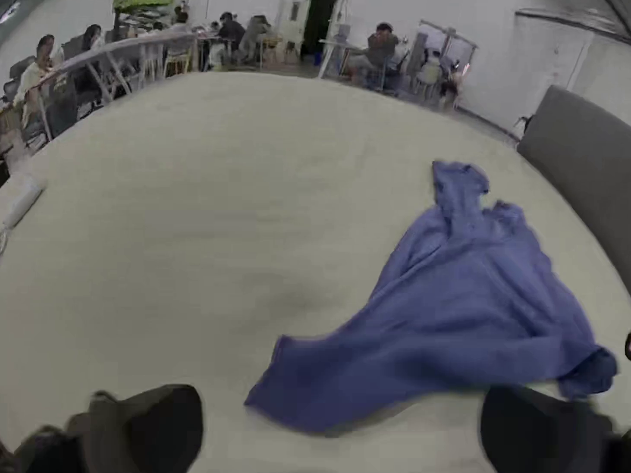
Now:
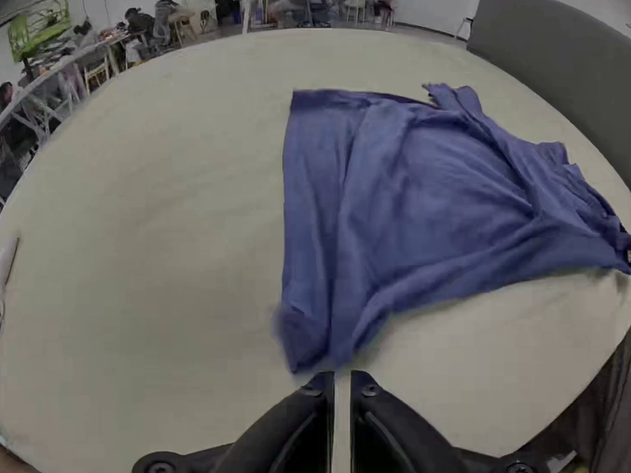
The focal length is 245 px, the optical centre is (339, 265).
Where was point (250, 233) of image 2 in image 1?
[248, 305]
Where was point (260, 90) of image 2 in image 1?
[308, 149]
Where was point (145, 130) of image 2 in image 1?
[190, 148]
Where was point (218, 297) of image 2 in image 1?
[197, 358]
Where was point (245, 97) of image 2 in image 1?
[292, 151]
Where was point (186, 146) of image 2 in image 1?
[220, 184]
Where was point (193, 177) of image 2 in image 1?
[215, 222]
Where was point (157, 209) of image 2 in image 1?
[170, 240]
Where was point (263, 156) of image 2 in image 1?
[287, 225]
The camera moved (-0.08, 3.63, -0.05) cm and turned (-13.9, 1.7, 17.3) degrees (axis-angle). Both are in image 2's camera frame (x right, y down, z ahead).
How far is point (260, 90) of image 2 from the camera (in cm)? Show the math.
In image 1: (308, 149)
Lens distortion: too large to triangulate
Depth by eye ~ 34.7 cm
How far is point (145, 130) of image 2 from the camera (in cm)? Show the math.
In image 1: (190, 148)
Lens distortion: too large to triangulate
Depth by eye ~ 29.0 cm
